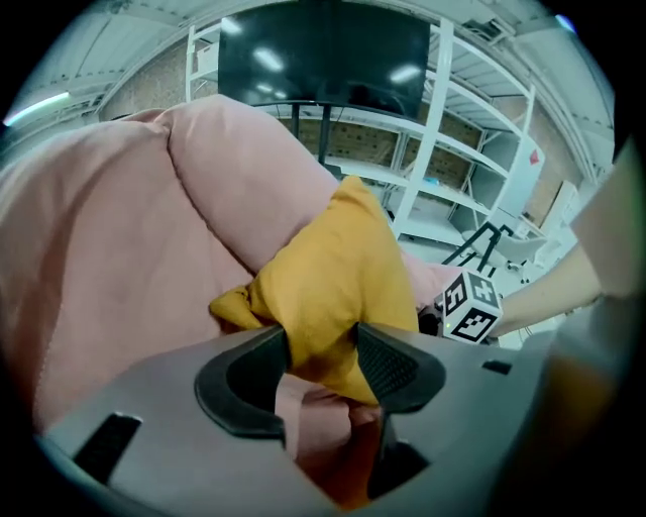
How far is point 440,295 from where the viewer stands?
0.21 meters

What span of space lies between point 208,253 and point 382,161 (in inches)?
73.50

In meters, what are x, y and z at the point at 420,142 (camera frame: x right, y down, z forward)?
(1.074, -1.191, 1.230)

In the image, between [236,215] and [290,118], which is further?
[290,118]

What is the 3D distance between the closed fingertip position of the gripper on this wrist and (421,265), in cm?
27.3

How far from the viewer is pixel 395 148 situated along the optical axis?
1330 mm

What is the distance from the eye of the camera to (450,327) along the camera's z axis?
15.4 cm

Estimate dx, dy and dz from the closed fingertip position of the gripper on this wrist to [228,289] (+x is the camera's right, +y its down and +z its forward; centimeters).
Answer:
(-9.6, -1.9, 2.2)

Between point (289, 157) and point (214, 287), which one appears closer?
point (214, 287)

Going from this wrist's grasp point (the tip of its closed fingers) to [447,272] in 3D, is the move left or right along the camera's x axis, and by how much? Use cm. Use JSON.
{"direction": "right", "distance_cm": 29.0}

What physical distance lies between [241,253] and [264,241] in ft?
0.10

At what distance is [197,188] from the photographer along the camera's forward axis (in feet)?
0.35

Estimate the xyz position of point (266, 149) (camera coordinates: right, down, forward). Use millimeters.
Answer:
(-52, -103, 129)

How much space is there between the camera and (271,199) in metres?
0.14

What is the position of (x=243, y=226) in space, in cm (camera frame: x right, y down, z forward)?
(-7.4, -2.7, 13.7)

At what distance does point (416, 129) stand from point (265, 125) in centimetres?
118.4

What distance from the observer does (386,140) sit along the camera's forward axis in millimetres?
1313

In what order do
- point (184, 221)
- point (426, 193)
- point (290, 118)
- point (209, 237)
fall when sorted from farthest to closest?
point (426, 193)
point (290, 118)
point (209, 237)
point (184, 221)

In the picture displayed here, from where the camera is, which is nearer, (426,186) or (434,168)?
(426,186)

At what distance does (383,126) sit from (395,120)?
62.2 cm

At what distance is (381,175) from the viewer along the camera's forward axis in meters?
1.05

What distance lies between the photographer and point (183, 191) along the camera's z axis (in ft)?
0.34

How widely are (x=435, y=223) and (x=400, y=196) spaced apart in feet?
1.74

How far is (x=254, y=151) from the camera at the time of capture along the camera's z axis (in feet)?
0.40

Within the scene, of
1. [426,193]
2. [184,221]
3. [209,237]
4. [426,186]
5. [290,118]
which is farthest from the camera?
[426,193]

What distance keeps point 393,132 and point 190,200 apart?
188.3 centimetres
